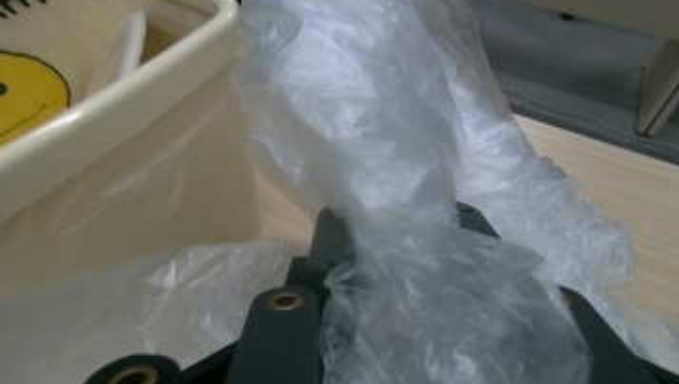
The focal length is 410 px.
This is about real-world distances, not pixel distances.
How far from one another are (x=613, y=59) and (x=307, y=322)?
2.196 m

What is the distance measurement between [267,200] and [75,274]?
15.8cm

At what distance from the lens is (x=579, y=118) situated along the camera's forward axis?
1.484m

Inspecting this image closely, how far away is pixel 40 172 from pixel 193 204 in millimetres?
76

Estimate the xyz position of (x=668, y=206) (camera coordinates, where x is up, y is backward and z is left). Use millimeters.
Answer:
(-11, -315, -262)

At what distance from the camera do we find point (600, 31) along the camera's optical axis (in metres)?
1.974

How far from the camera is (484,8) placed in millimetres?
2104

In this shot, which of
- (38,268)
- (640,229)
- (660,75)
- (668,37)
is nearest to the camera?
(38,268)

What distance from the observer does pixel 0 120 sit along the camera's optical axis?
0.833 ft

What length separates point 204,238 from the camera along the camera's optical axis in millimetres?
227

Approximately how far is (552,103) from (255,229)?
5.163 feet

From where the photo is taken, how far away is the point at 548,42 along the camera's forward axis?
73.66 inches

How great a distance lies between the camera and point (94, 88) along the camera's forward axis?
0.273 metres

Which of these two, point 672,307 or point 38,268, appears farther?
point 672,307

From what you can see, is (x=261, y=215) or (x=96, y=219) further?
(x=261, y=215)

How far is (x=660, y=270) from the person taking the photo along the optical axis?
273 millimetres

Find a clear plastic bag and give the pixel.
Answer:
(402, 126)

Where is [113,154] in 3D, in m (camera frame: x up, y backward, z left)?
(0.013, -0.154, 0.082)
